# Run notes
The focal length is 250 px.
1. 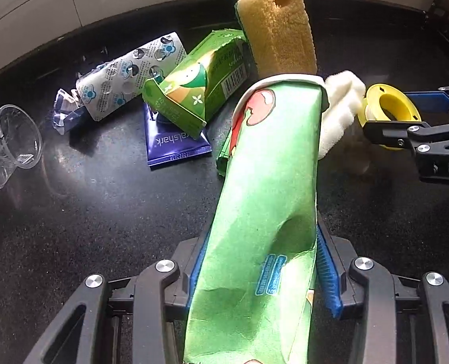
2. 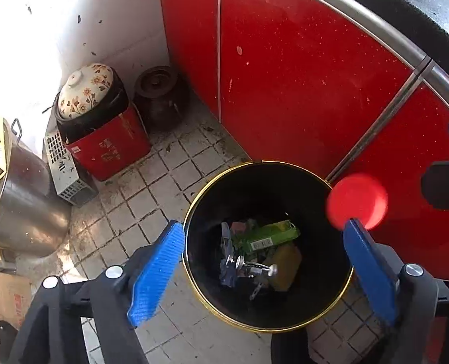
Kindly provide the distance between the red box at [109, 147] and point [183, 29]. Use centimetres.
44.0 centimetres

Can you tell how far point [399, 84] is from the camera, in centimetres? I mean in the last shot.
20.5 centimetres

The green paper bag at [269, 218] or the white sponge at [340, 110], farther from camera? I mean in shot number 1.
the white sponge

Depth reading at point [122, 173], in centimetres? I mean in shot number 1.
19.0 centimetres

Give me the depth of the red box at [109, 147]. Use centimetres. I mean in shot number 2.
74.7 centimetres

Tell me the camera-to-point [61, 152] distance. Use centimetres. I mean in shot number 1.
20.0 centimetres

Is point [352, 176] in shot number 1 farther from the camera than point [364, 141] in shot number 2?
no

